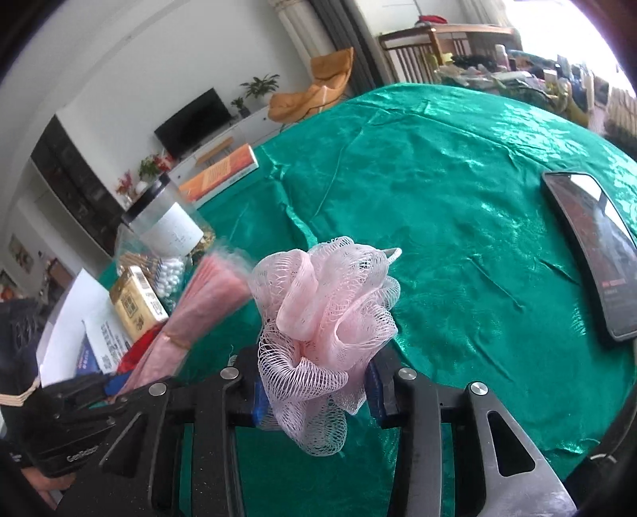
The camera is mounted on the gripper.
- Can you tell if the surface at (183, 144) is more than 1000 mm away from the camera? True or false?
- True
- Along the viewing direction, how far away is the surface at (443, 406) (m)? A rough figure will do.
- Close to 0.06 m.
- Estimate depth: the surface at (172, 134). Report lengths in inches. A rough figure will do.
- Maybe 90 in.
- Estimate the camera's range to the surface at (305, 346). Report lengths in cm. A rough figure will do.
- Roughly 9 cm from the viewpoint.
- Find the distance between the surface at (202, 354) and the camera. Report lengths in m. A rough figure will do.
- Estimated at 0.19 m.
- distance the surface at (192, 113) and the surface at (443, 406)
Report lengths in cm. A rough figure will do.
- My estimate is 317 cm.
